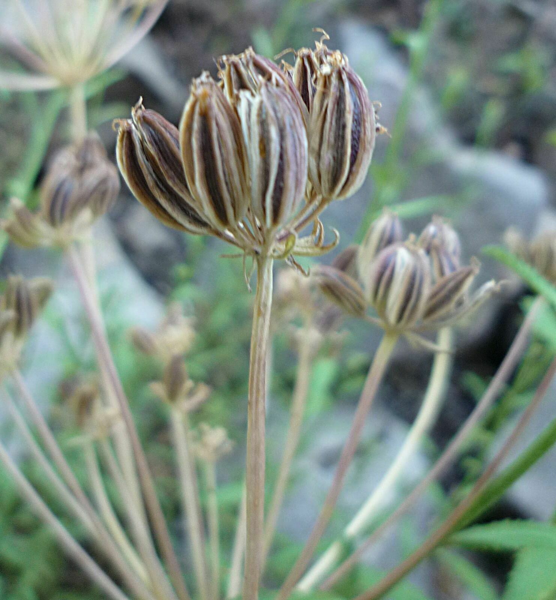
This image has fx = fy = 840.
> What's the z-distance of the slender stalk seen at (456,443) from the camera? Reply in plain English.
The slender stalk seen at (456,443) sits about 7.7 centimeters away.
